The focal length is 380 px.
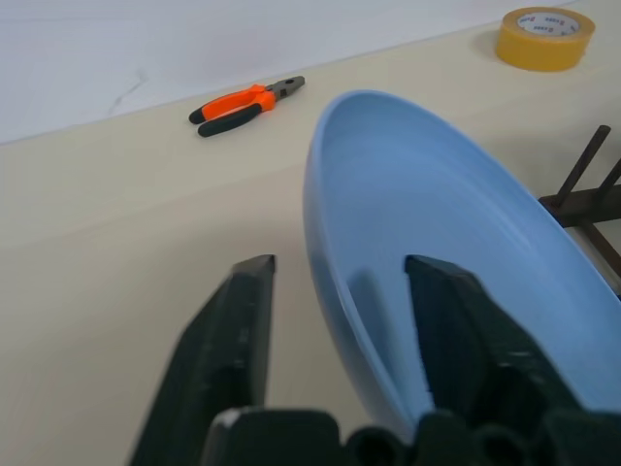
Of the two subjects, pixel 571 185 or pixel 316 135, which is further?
pixel 571 185

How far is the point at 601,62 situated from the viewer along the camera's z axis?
480 mm

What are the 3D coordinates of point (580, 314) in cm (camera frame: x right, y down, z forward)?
(14.6, 4.3, 20.5)

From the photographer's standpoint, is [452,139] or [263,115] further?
[263,115]

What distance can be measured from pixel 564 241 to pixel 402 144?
0.114m

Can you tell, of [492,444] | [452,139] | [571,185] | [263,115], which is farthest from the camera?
[263,115]

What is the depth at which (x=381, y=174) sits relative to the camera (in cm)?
18.2

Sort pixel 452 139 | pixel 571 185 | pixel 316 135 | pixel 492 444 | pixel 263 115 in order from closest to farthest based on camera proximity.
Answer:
pixel 492 444 → pixel 316 135 → pixel 452 139 → pixel 571 185 → pixel 263 115

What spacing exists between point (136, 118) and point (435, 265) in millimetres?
471

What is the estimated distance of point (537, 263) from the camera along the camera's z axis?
0.219 m

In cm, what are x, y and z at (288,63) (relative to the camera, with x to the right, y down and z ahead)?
(-2.8, -22.8, 51.0)

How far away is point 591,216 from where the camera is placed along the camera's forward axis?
305 millimetres

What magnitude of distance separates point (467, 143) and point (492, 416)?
0.597 ft

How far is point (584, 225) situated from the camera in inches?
11.89

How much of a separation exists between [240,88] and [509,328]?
490mm

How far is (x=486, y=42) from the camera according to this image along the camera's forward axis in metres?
0.533

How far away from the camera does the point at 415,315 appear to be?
0.105 m

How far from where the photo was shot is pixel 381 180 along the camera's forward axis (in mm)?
180

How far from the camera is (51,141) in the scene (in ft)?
1.484

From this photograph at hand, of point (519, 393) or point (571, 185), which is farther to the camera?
point (571, 185)

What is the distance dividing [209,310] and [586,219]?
33.2 centimetres

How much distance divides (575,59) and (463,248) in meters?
0.430

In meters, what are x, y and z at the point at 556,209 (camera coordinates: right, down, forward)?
(0.195, -0.021, 0.302)
